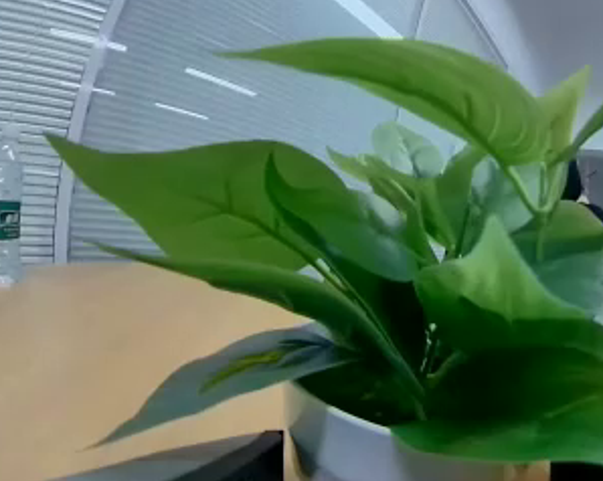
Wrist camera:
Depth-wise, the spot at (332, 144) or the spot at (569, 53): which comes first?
The spot at (332, 144).
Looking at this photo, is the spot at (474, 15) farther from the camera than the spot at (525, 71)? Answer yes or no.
no
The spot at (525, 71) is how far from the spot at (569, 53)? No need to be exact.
They're about 0.9 m apart.
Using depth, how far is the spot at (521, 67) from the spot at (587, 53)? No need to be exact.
Just about 1.1 m.
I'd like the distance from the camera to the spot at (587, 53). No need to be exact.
I'd say 2.0 m.
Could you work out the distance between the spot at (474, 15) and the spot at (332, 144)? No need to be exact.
It's about 1.5 m.
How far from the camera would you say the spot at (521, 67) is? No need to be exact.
Depth: 2.1 m.
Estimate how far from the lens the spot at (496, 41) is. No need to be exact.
It's roughly 1.7 m from the lens.
